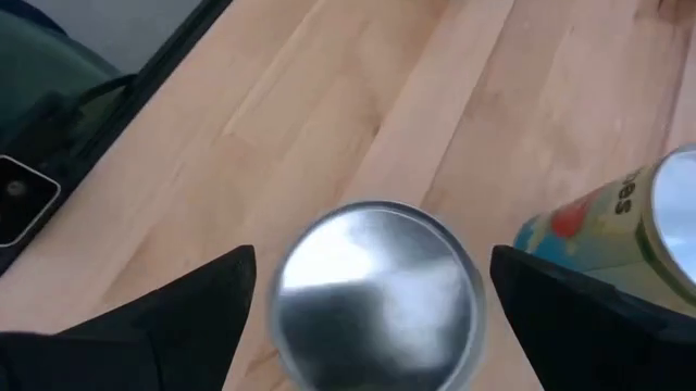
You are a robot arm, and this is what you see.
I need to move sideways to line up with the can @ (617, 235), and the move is 3.8 inches to the right.
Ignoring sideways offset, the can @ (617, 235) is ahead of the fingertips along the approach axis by 1.1 inches.
